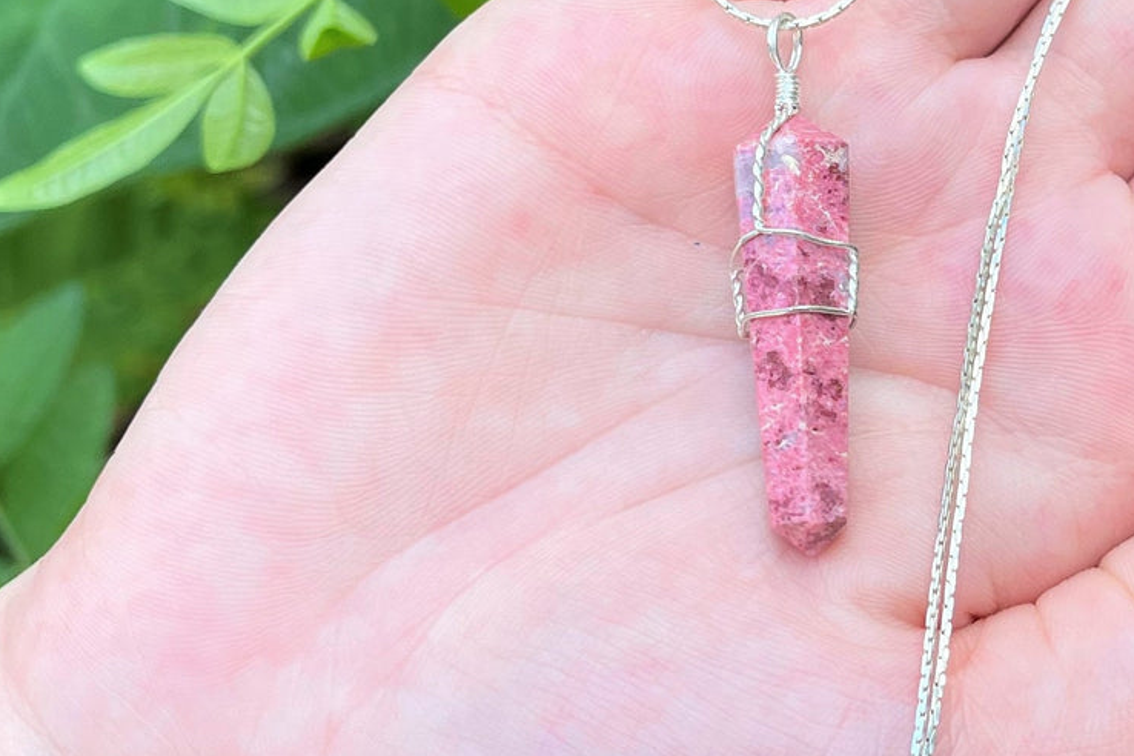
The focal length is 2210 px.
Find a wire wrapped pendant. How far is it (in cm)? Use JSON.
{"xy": [798, 303], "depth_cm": 20.2}
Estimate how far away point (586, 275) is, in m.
0.21
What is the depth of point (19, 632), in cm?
19.9
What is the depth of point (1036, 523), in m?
0.20
